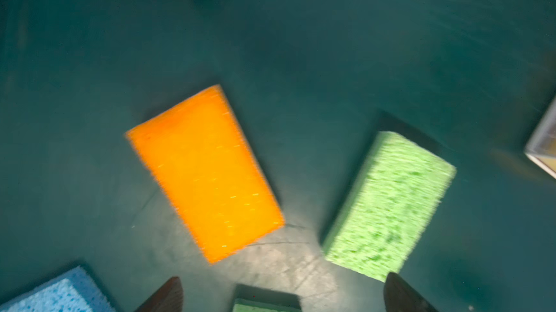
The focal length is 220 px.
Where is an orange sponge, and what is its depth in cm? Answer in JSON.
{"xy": [190, 145], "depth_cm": 15.5}
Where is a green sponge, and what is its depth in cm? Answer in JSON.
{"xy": [405, 177], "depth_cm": 18.2}
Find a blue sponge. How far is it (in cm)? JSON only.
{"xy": [65, 306], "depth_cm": 17.1}
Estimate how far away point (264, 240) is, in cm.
19.9
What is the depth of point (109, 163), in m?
0.169
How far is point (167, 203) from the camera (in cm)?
18.1
